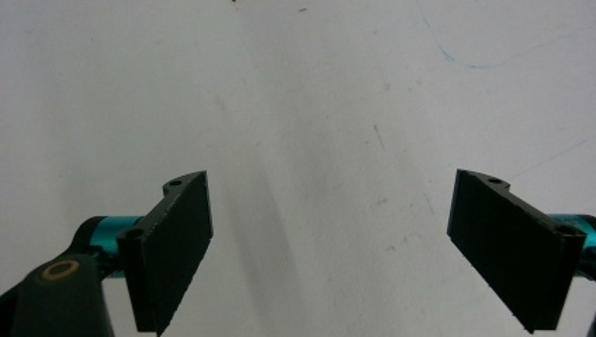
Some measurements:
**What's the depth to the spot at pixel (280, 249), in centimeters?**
Estimated at 17.0 cm.

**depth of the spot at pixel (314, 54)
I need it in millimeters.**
186 mm, roughly.

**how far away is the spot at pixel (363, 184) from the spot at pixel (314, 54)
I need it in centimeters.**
About 8.4 cm.

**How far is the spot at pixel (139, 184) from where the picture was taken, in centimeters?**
Looks like 16.3 cm.

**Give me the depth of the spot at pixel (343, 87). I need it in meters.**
Estimated at 0.186 m.

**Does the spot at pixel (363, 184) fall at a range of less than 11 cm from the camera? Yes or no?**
No.

